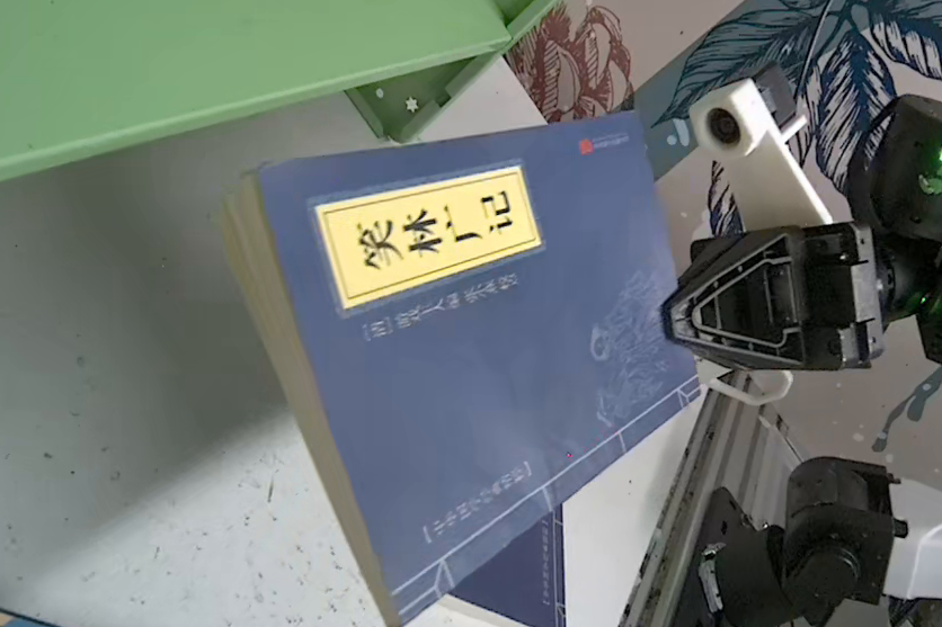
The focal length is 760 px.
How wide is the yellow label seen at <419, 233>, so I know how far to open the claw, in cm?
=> 3.2 centimetres.
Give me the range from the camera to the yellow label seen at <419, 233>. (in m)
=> 0.263 metres.
